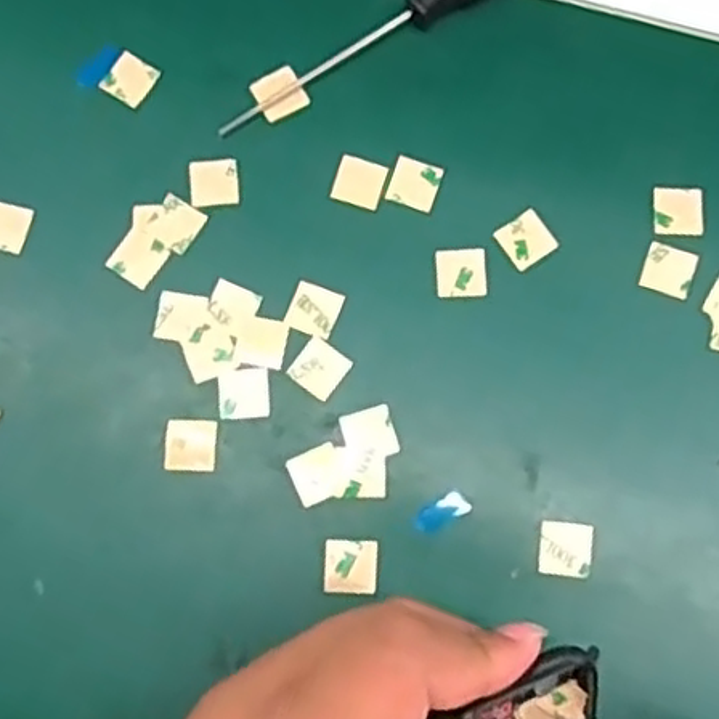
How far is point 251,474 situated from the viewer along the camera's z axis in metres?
0.30

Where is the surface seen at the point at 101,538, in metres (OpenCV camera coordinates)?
(-0.078, 0.054, 0.295)

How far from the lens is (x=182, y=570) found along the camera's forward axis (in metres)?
0.29

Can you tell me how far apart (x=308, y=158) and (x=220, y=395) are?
82 millimetres

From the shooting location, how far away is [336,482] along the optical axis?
0.29 metres

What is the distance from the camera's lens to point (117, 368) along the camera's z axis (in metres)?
0.30

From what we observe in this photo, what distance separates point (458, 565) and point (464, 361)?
62 millimetres

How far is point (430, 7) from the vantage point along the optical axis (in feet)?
1.02

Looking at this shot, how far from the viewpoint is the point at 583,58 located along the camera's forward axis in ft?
1.02

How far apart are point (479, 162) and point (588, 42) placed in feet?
0.18

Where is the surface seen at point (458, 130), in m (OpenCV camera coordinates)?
(0.032, -0.075, 0.310)

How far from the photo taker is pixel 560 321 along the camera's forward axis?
29.9cm

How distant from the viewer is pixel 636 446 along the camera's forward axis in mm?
291

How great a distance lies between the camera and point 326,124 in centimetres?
31.4

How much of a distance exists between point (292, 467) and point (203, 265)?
71 millimetres

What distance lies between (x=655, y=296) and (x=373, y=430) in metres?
0.10

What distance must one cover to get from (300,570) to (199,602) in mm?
31

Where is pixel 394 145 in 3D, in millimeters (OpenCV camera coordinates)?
(11, -70, 311)
